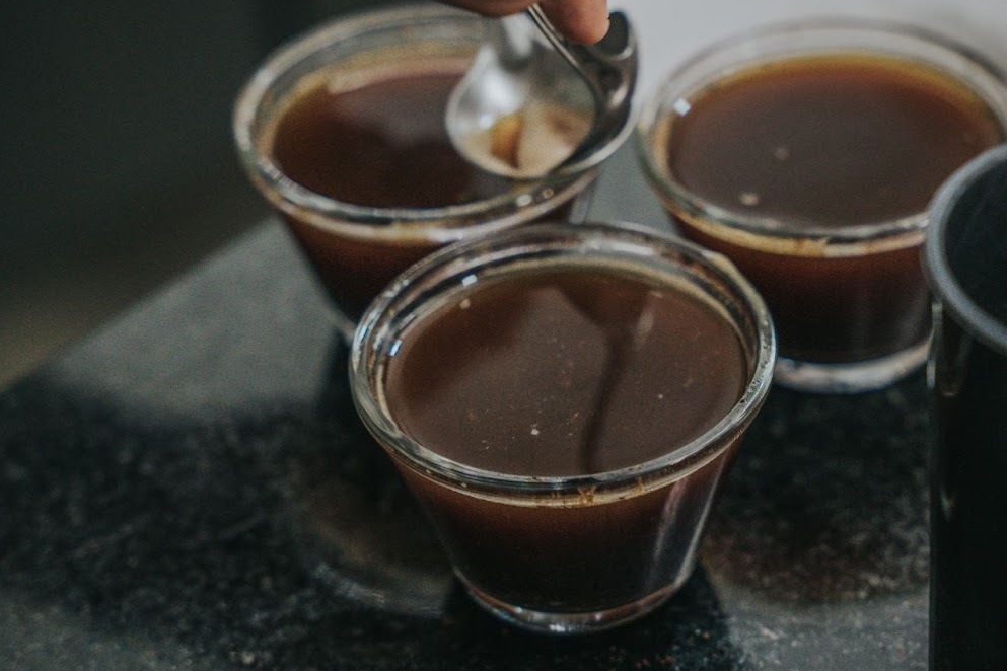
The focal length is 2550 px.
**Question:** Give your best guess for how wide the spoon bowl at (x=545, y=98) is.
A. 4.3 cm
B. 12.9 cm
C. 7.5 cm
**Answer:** A

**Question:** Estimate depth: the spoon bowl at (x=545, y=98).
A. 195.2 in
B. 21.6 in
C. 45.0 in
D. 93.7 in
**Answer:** B

